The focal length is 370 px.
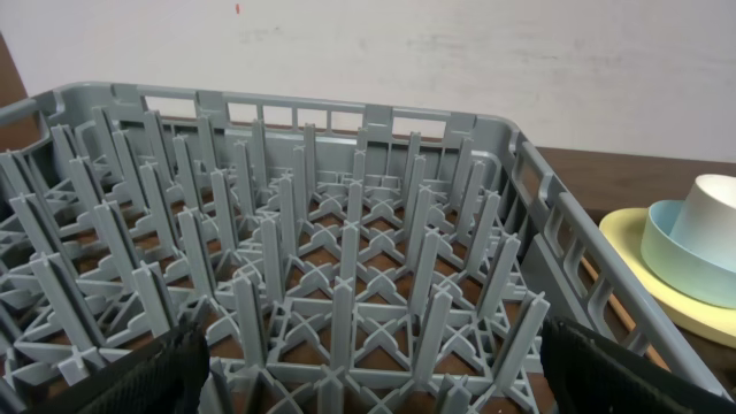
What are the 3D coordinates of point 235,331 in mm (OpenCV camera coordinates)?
(-93, 85, 256)

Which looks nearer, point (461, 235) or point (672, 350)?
point (672, 350)

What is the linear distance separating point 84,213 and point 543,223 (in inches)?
15.93

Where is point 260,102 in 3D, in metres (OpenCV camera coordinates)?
(-0.124, -0.117, 0.418)

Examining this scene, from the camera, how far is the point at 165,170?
0.407 meters

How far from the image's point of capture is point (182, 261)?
0.298m

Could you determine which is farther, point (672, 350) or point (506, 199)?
point (506, 199)

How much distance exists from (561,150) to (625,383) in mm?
612

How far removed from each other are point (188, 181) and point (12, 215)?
6.15 inches

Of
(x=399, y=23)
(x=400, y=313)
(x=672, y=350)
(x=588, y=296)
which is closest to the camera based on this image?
(x=672, y=350)

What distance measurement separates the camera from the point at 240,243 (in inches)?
13.15

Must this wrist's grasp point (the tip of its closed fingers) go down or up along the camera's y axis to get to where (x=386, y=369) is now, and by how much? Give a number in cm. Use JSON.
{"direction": "down", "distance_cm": 7.5}

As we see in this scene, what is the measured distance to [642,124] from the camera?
1.900 ft

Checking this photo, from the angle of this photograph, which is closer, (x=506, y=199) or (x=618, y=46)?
(x=506, y=199)

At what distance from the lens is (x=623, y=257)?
0.373 m

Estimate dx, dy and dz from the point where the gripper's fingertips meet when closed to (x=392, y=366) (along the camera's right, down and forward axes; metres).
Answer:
(0.016, 0.073, 0.155)

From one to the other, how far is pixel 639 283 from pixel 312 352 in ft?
0.666

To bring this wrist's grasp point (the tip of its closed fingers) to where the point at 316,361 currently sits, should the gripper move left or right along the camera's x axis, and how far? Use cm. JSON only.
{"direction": "left", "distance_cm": 3.5}

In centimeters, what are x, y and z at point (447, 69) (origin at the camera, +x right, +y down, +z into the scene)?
(11.2, -20.1, 54.4)

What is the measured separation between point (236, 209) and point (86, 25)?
1.319 feet

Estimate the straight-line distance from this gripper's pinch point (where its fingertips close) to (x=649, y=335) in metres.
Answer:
0.166

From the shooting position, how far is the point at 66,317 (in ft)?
0.706

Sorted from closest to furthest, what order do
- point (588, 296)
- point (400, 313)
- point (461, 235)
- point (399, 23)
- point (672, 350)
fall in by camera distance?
point (672, 350), point (588, 296), point (400, 313), point (461, 235), point (399, 23)

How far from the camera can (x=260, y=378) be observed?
0.232 meters

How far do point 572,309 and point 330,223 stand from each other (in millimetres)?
226

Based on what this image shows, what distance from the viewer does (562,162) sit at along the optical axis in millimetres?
562

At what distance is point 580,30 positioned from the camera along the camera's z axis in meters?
0.508
